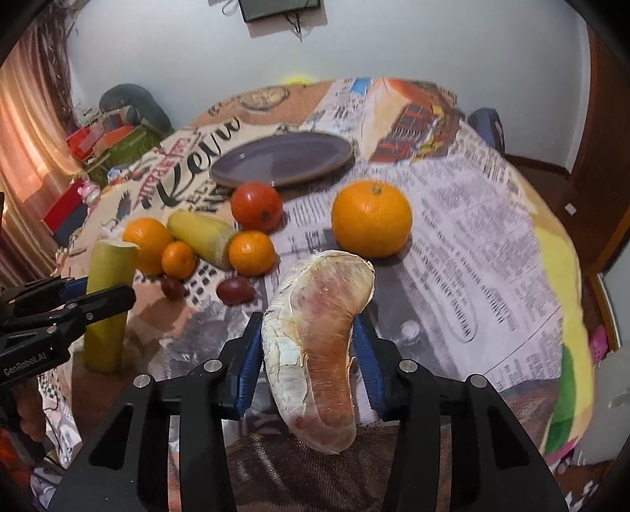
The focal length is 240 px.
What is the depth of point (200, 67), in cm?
98.6
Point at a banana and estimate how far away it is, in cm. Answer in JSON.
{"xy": [208, 235], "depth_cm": 19.8}
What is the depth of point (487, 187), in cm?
21.9
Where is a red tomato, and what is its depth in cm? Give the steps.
Pixel: (256, 203)
Opposite edges: (230, 202), (282, 210)
Apparent size = sqrt((282 - 230)^2 + (210 - 202)^2) = 53 px
Actual size ≈ 4.9 cm
Depth = focal length * actual size / apparent size = 240 * 4.9 / 53 = 22.2 cm
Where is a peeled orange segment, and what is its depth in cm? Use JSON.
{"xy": [329, 286], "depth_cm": 11.9}
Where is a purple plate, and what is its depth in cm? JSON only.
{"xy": [298, 157], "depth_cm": 31.4}
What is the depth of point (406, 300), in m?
0.162
